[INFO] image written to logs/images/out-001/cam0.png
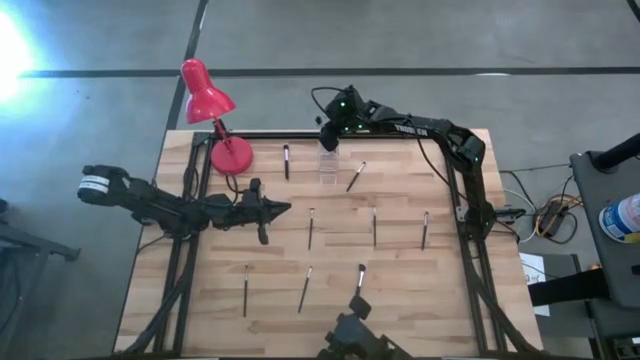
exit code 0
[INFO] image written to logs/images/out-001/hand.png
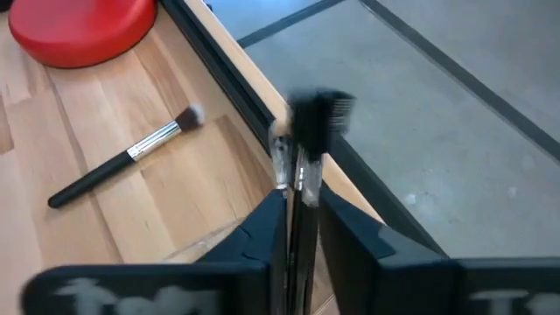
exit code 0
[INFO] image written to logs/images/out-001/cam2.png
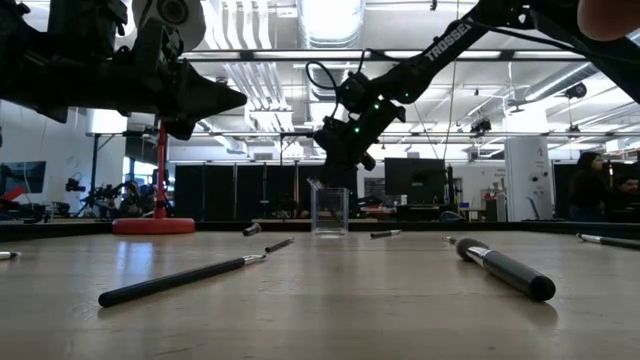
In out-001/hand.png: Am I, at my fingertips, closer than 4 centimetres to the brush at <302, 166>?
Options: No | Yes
Yes
